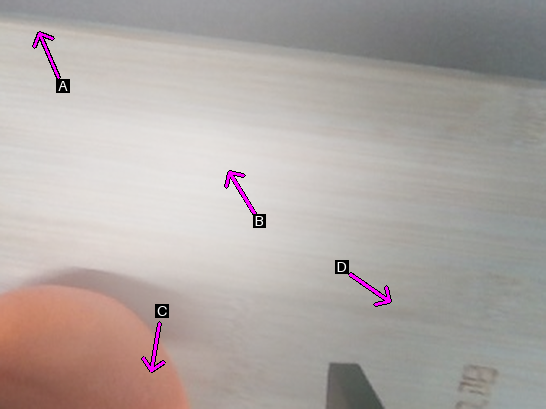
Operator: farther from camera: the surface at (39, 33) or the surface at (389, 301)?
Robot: the surface at (389, 301)
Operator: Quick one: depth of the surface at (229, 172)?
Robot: 17.8cm
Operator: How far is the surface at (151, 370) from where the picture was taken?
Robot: 16.2cm
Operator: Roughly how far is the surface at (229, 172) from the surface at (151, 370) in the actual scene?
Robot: 5.7cm
